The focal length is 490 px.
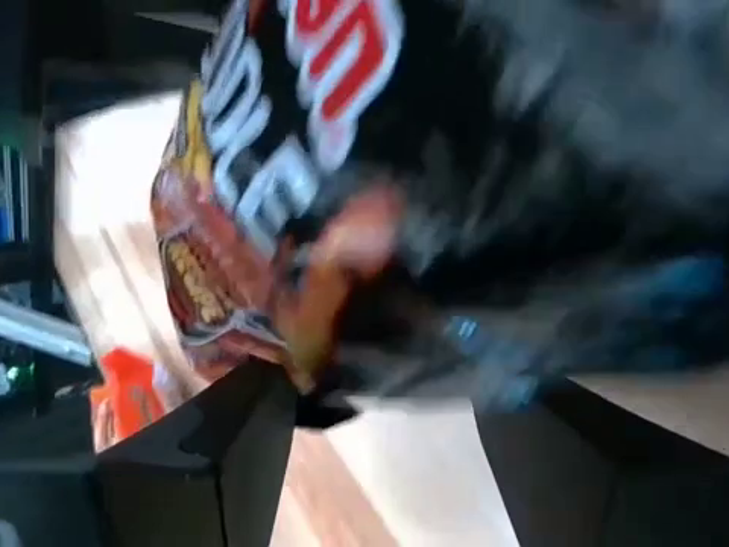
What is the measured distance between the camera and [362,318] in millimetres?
73

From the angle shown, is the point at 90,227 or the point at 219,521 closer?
the point at 219,521

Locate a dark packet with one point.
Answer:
[302,105]

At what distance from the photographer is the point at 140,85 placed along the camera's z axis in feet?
0.42

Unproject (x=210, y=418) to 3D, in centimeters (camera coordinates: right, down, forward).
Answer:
(-2.1, 2.0, 6.6)

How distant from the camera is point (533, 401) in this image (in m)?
0.08

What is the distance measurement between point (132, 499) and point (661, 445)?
0.06 metres

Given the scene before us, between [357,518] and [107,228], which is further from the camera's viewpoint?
[107,228]

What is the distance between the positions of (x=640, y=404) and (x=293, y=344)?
7.0cm

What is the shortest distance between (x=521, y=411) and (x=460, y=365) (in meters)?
0.02

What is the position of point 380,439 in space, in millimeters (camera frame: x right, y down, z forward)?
(5, 54, 158)

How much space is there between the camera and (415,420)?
0.14 m

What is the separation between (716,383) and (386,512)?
0.358 ft

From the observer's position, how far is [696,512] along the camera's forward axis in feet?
0.16

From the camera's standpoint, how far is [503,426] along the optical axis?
8.8 centimetres

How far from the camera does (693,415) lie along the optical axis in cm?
9.2

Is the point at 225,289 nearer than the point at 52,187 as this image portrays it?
Yes

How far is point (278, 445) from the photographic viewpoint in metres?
0.09
